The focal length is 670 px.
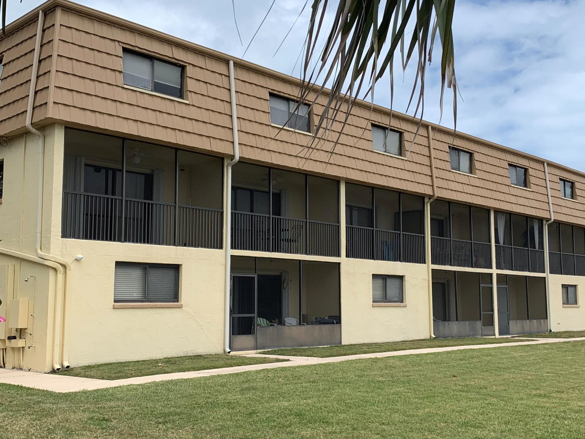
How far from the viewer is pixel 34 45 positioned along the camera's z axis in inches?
574

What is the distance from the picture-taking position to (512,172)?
2887cm

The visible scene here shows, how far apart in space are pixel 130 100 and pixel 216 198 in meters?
3.84

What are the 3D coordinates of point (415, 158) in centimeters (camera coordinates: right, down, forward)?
(426, -212, 2308)

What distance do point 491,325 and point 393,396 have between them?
65.1 feet

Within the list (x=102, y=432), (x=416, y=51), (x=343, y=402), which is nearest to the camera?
(x=416, y=51)

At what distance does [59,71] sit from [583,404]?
11619 mm

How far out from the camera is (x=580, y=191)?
32.8 m

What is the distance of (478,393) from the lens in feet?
31.8

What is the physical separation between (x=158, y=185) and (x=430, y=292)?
10.3 m

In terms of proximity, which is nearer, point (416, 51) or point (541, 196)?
point (416, 51)

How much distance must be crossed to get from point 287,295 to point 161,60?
30.4 ft

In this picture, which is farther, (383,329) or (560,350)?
(383,329)

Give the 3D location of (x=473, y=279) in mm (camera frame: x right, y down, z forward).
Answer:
(7743, 2587, 28432)

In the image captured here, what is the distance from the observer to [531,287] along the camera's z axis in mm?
31088

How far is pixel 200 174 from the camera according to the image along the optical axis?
62.2ft

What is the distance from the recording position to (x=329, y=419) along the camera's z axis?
25.2 ft

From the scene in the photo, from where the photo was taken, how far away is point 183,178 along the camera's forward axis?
19.4 meters

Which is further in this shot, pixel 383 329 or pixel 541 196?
pixel 541 196

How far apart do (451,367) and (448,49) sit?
12.1 m

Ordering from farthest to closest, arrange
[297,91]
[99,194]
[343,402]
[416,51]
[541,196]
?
[541,196] → [297,91] → [99,194] → [343,402] → [416,51]

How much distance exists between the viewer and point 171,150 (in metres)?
17.4

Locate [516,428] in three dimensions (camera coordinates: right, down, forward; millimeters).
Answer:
(2424, 2260, 7144)
